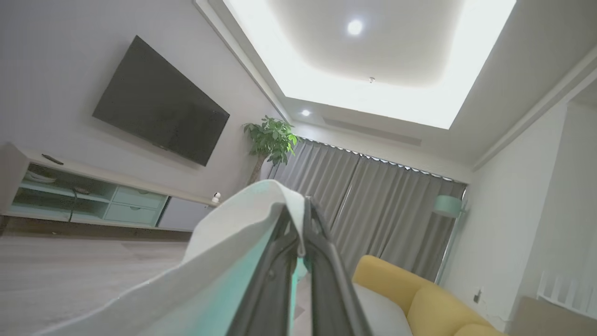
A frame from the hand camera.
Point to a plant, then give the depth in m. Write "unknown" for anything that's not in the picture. (270, 138), 3.2 metres
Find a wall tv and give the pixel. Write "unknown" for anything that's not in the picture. (158, 116)
